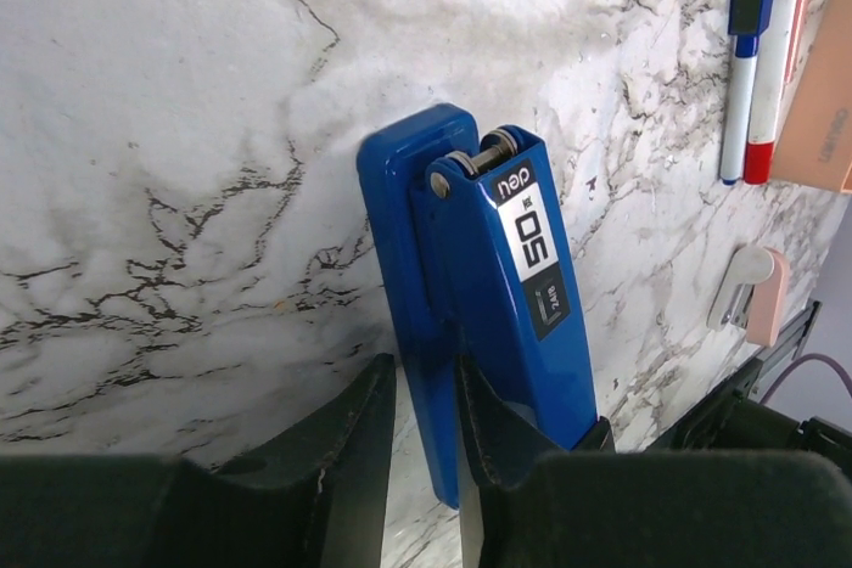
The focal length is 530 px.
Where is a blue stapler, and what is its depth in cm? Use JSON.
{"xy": [459, 191], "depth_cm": 10.8}
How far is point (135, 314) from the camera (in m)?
0.098
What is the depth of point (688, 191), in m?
0.262
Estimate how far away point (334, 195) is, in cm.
11.9
